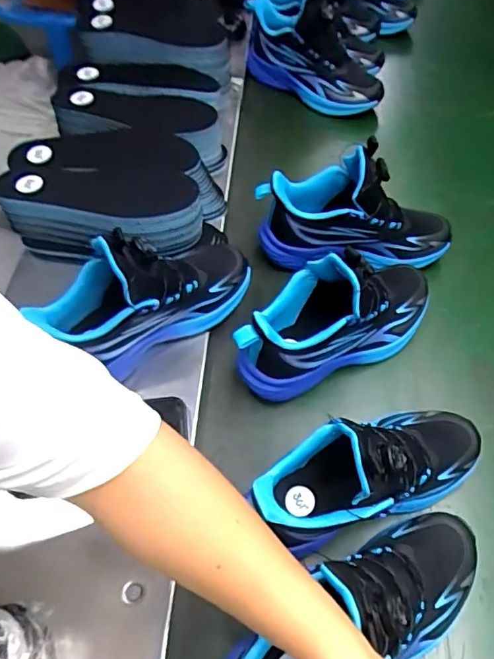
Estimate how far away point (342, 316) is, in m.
0.512
